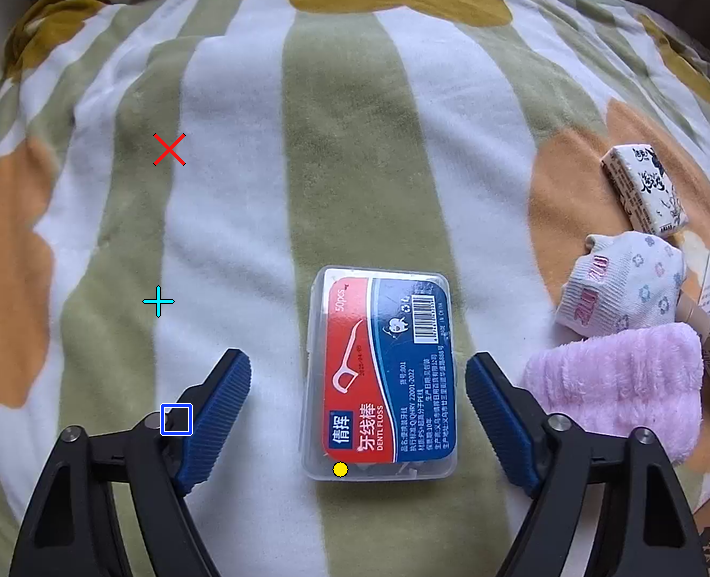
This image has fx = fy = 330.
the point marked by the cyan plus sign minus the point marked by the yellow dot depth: 3 cm
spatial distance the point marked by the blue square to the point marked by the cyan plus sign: 7 cm
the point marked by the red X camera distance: 15 cm
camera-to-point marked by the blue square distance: 7 cm
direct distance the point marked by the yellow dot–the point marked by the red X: 18 cm
